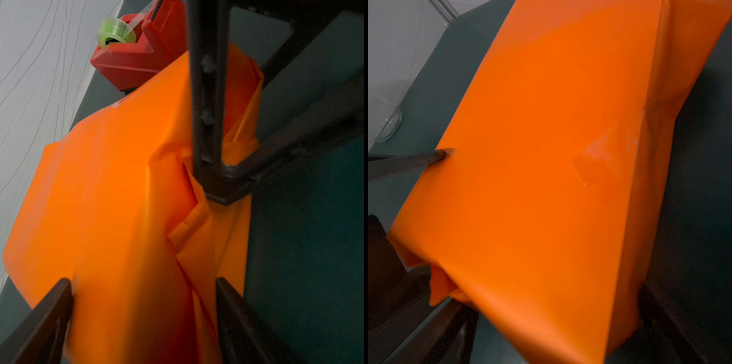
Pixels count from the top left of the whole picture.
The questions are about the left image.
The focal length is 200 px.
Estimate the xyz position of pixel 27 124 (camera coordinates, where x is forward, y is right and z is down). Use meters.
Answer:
(0.375, -0.327, -0.114)

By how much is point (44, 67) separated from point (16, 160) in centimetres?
20.8

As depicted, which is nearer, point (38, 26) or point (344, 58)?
point (344, 58)

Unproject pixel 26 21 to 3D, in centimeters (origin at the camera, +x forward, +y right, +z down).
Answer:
(37.0, -33.1, -32.2)

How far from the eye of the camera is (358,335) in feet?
0.324

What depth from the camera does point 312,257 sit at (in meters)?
0.115

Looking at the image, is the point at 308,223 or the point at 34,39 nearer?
the point at 308,223

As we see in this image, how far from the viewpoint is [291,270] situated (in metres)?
0.118

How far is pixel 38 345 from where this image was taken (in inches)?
2.18

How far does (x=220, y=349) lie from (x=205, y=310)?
0.020 meters

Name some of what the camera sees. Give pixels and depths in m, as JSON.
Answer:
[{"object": "paper", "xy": [106, 189], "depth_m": 0.093}]

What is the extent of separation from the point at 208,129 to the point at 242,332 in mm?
63

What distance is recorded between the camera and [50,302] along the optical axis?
0.068 meters

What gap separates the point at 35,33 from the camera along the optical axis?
1.263ft

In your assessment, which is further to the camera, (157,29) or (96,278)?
(157,29)

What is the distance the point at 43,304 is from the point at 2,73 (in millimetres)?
477

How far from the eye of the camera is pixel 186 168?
81 millimetres

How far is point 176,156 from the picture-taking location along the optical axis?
8.0cm
